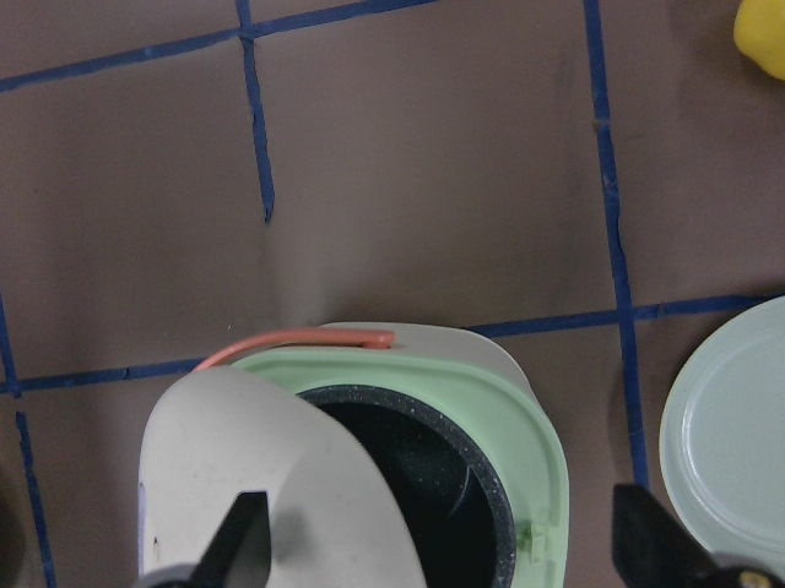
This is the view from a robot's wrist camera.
Query: In 3D, how far are the fingertips from the dark inner pot at x=405, y=479?
A. 8.9 inches
B. 16.3 inches
Result: A.
